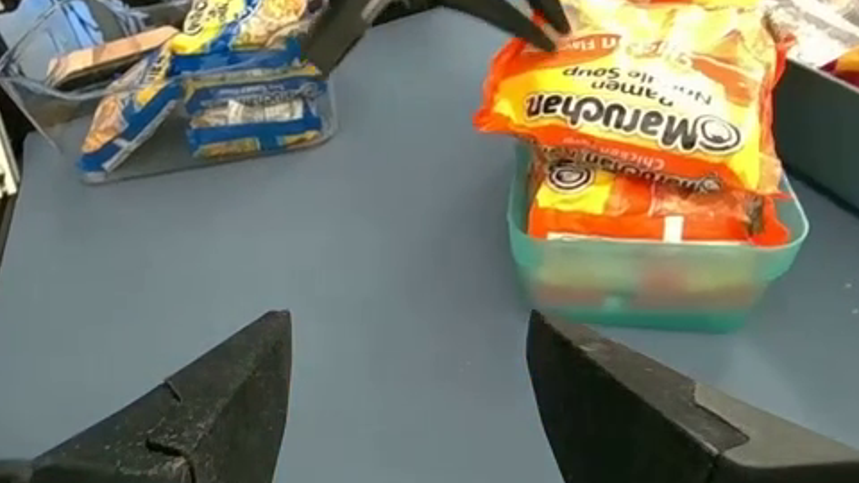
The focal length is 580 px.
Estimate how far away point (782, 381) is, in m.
0.27
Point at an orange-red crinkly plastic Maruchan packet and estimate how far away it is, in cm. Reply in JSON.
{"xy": [645, 99], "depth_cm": 26.3}
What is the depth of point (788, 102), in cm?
33.5
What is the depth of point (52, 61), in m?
0.57
